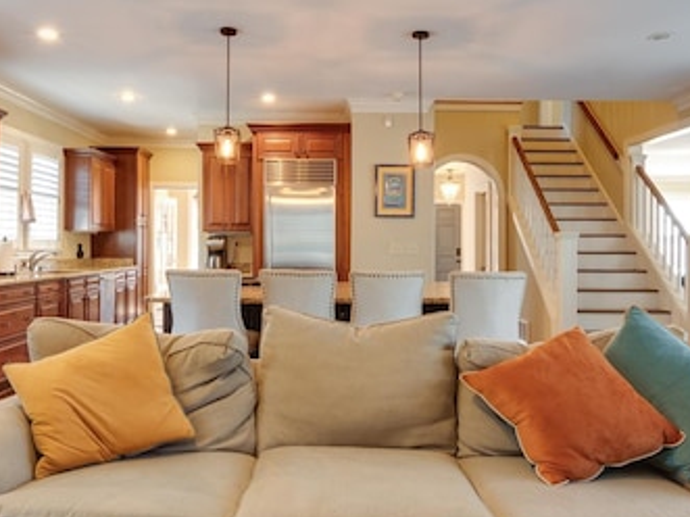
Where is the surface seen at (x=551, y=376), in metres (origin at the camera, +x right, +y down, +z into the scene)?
(0.68, 0.39, 2.20)

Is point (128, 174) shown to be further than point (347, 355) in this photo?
Yes

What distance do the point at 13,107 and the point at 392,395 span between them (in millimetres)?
5746

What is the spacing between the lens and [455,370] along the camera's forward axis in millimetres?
2481

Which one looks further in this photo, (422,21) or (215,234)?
(215,234)

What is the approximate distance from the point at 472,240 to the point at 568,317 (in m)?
3.91

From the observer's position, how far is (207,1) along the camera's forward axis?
3.87m

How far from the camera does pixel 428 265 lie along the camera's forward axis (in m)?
7.01

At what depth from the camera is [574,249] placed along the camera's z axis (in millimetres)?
5962

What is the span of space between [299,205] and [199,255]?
3244 mm

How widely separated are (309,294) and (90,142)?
567 cm

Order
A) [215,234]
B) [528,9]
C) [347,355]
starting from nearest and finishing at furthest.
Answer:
1. [347,355]
2. [528,9]
3. [215,234]

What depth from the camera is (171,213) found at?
10613 millimetres

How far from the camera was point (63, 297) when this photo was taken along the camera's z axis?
622 cm

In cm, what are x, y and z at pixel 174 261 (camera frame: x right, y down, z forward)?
(-287, 4, 1070)

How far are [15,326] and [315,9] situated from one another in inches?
141

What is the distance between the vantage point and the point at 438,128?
7.89 m

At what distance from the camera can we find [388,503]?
1815 mm

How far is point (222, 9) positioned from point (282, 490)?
3.17m

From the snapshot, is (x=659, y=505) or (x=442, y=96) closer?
(x=659, y=505)

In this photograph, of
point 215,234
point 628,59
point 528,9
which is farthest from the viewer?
point 215,234

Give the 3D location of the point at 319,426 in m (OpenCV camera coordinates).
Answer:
(-0.10, 0.61, 2.38)

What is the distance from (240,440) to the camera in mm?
2349
